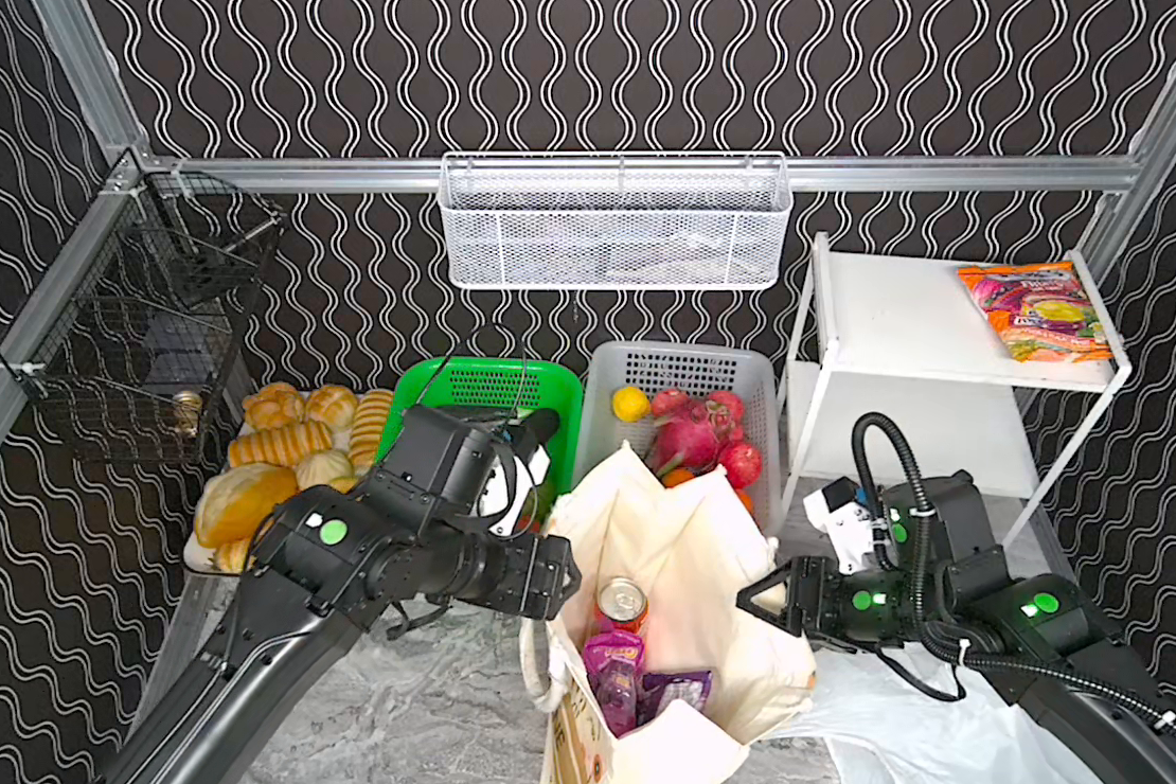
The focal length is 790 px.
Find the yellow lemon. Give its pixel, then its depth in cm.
(629, 403), 117.6 cm
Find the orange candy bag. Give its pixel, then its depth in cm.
(1038, 313), 81.1 cm
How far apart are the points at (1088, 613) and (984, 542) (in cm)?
7.9
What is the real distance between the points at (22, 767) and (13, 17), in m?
0.73
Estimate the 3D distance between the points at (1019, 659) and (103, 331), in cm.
96.6
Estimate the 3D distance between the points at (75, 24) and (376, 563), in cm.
74.5
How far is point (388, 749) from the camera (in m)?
0.90
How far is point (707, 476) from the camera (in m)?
0.78
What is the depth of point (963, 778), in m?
0.88
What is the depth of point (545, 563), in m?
0.62
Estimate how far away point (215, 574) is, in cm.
103.2
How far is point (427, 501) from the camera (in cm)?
50.5
